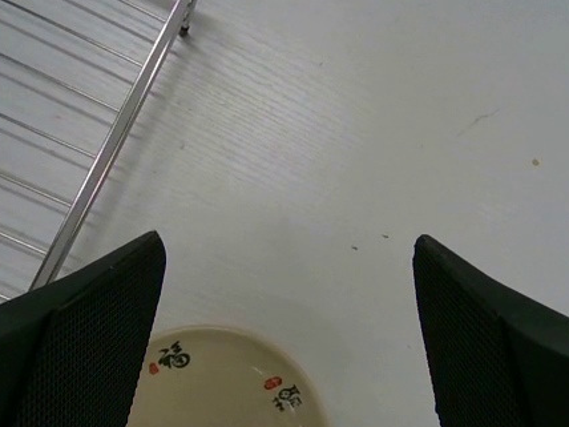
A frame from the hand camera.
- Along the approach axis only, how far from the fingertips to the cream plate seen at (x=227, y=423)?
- 0.7 centimeters
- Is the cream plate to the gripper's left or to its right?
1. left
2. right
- 1
